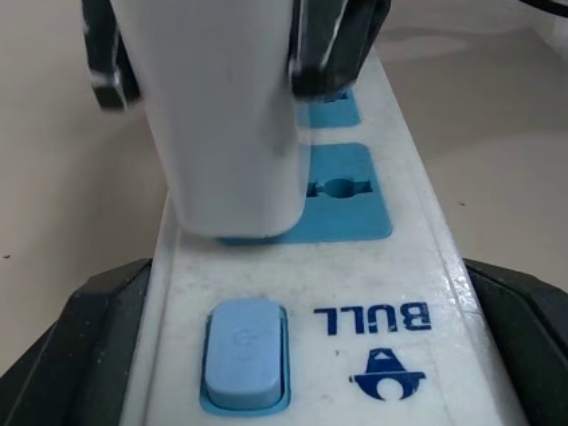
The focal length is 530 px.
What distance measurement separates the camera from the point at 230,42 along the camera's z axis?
0.205 feet

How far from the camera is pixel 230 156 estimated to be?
0.07 metres

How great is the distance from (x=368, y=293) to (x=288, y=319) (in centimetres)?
1.4

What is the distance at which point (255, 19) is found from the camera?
0.200 ft

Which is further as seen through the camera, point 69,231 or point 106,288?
point 69,231

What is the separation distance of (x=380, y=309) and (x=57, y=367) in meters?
0.05

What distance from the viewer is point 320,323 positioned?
0.271 feet

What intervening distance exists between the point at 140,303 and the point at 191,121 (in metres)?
0.03

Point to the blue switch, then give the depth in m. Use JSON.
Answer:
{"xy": [245, 354], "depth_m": 0.075}

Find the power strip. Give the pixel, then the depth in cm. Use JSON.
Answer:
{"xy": [357, 354], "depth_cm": 7.8}

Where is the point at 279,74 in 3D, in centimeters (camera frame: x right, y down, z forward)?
(-0.1, -1.7, 6.7)

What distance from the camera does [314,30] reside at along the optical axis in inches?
2.61

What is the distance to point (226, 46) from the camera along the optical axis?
0.06m

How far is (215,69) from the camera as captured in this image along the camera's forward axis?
0.07 metres

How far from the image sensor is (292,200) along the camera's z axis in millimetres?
87

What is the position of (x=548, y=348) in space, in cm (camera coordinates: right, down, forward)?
(3.5, 1.8, 7.1)

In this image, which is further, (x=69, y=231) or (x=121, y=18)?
(x=69, y=231)

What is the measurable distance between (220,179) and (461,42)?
201 millimetres

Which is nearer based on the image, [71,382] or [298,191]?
[71,382]
